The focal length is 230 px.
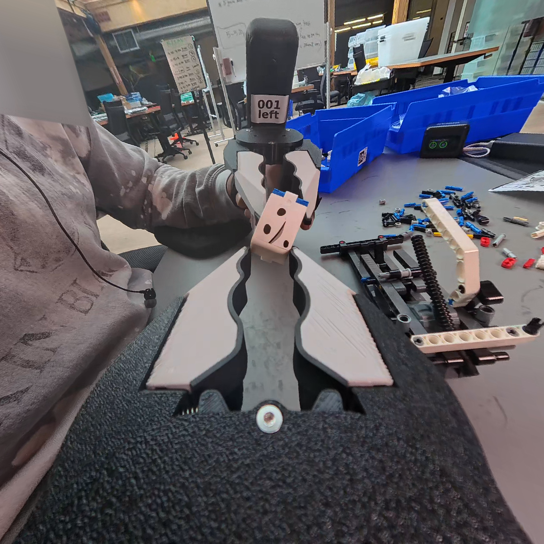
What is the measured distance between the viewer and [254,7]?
1742 mm

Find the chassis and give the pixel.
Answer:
(412,294)

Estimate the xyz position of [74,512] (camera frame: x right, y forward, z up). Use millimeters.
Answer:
(-34, 39, -41)

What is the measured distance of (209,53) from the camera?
4.027 meters

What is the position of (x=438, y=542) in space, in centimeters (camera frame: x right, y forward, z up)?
(2.7, 3.7, -4.3)

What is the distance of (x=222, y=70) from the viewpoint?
195.2 cm

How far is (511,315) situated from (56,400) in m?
0.374

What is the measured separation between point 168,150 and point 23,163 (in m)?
4.921

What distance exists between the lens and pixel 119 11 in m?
4.557

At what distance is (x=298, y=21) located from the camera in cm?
180.8

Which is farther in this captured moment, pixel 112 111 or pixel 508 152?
pixel 112 111

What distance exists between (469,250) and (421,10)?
7.815 metres

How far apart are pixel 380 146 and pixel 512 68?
5.817m

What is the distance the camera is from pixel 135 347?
7.2cm

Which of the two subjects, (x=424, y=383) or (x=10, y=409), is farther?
(x=10, y=409)

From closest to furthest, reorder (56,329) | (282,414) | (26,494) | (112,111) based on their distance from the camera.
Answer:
(282,414)
(26,494)
(56,329)
(112,111)

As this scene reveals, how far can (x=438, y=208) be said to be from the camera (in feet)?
0.519

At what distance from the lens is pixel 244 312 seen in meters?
0.249
